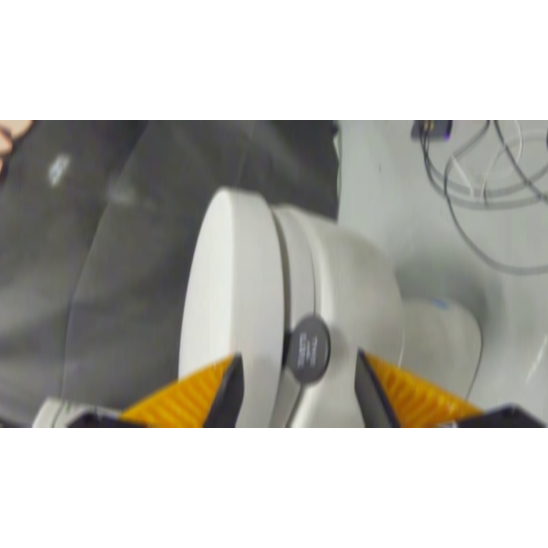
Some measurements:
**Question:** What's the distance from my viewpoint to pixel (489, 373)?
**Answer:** about 34 centimeters

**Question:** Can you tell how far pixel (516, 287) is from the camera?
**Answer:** about 33 centimeters

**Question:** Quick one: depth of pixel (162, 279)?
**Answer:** about 70 centimeters

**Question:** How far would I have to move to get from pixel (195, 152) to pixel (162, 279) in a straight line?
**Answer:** about 42 centimeters

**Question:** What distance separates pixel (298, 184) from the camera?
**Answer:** about 89 centimeters

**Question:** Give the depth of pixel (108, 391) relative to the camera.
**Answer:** about 59 centimeters

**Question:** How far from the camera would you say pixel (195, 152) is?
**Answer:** about 76 centimeters

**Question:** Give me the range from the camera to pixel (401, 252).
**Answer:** about 59 centimeters

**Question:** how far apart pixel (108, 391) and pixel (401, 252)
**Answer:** about 79 centimeters

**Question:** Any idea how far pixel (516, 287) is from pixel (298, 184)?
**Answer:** about 73 centimeters

